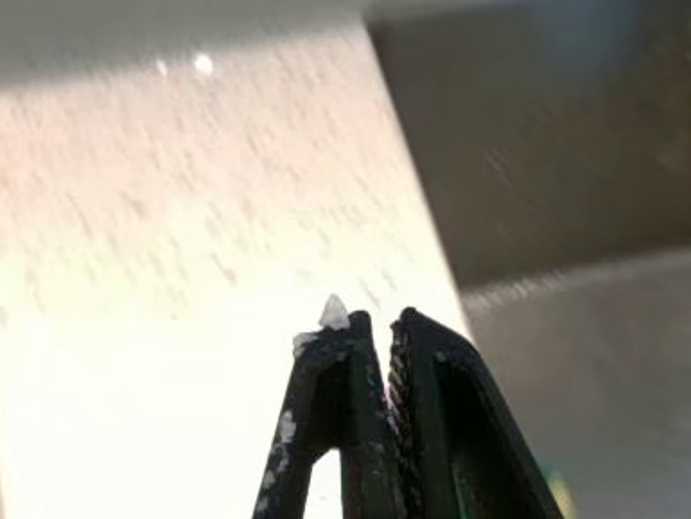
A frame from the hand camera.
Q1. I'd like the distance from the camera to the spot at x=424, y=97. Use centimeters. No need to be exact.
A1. 53 cm.

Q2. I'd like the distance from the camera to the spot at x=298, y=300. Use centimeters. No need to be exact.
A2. 38 cm.

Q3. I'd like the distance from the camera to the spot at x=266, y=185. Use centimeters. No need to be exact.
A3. 42 cm.

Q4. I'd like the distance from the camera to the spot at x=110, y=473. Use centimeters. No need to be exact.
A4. 35 cm.

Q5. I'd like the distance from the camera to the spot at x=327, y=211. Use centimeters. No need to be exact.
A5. 41 cm.

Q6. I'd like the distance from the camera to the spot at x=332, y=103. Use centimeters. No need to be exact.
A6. 44 cm.

